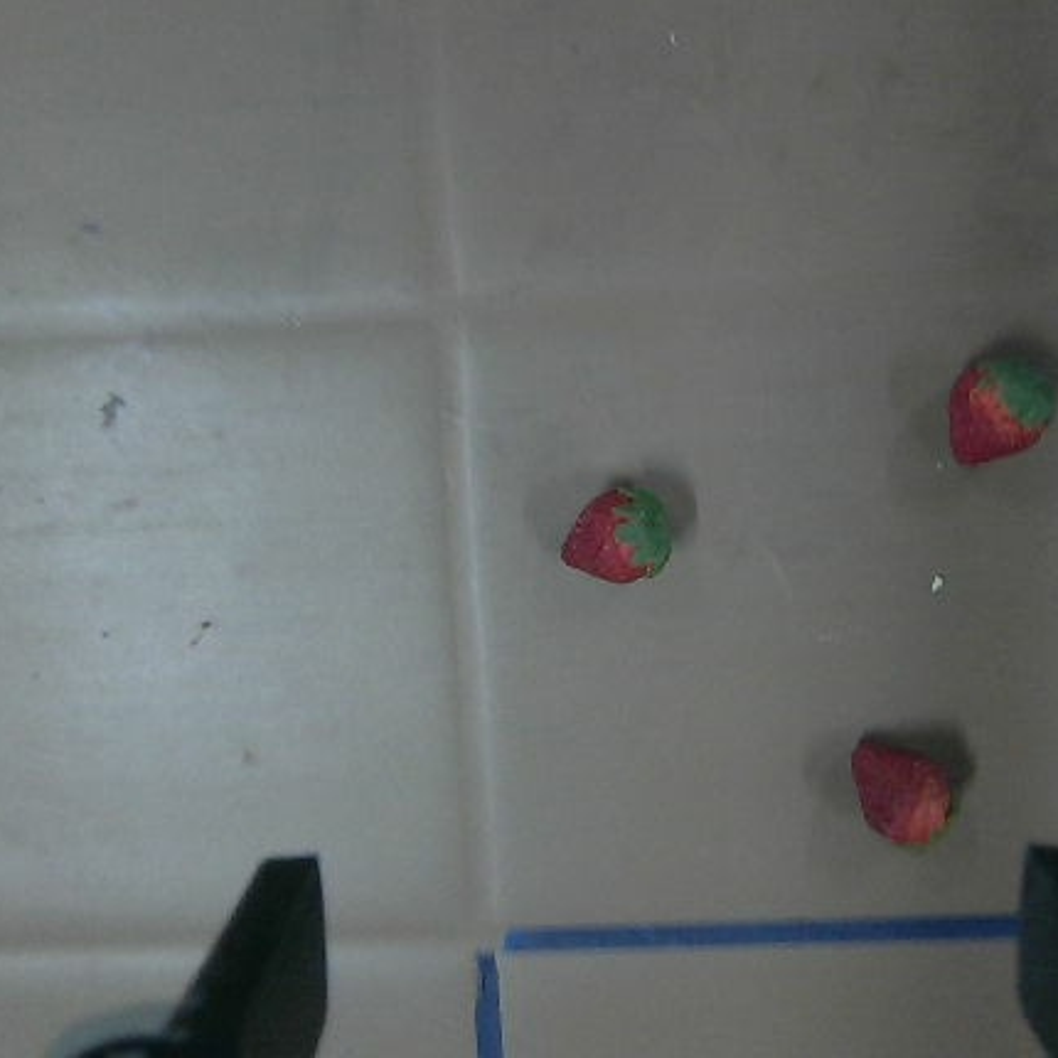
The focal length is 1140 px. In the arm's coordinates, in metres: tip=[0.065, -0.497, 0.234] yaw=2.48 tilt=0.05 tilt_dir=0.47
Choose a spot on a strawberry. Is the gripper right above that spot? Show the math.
Strawberry: at (616, 542)
Going straight down, the gripper lands at: (637, 554)
Gap right in the image ≈ -0.007 m
Gap up in the image ≈ 0.004 m
Image right, in the arm's axes = (cos(yaw), sin(yaw)) = (cos(2.48), sin(2.48)) = (-0.789, 0.614)
Image up, in the arm's axes = (-sin(yaw), cos(yaw)) = (-0.614, -0.789)
Move = gap right × image right + gap up × image up = -0.007 × (-0.789, 0.614) + 0.004 × (-0.614, -0.789) = (0.003, -0.007) m
Goal = tip + move = (0.065, -0.497) + (0.003, -0.007) = (0.068, -0.504) m
Distance to move = √(0.003² + (-0.007)²) = 0.008 m
Lined up (within 0.02 m)? 0.008 < 0.02, so yes
